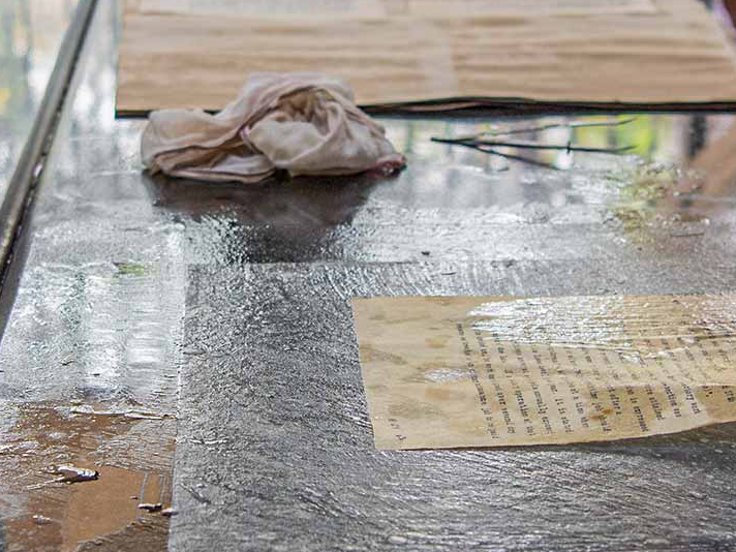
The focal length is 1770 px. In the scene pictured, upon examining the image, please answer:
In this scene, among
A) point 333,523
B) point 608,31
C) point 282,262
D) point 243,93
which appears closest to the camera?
point 333,523

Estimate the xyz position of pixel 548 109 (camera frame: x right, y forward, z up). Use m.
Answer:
(0.14, 1.41, 0.13)

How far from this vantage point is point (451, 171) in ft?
4.15

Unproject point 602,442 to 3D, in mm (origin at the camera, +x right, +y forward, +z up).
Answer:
(108, 811, -77)

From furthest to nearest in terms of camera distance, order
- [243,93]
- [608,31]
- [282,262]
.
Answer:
[608,31], [243,93], [282,262]

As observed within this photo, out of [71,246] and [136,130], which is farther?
[136,130]

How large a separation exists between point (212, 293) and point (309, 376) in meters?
0.14

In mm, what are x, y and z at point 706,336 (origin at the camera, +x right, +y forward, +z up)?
(182, 942, -33)

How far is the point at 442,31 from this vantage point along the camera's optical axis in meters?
1.58

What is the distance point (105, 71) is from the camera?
1520mm

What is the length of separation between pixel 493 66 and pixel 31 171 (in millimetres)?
415

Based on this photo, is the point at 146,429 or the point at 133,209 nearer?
the point at 146,429

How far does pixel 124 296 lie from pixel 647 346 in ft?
0.97

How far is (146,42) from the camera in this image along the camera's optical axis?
1528mm

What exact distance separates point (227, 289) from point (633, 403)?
26 cm

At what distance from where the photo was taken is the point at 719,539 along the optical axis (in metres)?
0.72

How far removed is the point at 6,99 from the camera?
4.73ft

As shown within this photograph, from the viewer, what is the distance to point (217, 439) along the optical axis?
0.82m

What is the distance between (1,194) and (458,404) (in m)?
0.47

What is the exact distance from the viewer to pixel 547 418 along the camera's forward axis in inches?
33.0

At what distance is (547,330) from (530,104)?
495mm

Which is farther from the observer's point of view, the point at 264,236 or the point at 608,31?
the point at 608,31

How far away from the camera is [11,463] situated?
0.81 meters
